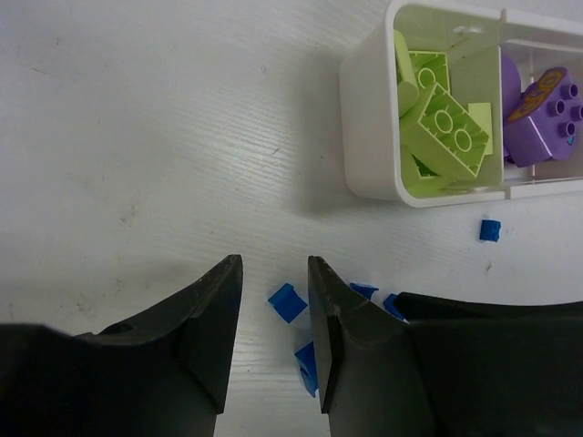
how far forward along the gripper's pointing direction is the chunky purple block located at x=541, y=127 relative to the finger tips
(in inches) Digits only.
3.7
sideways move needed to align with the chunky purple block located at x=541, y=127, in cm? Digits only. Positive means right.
15.3
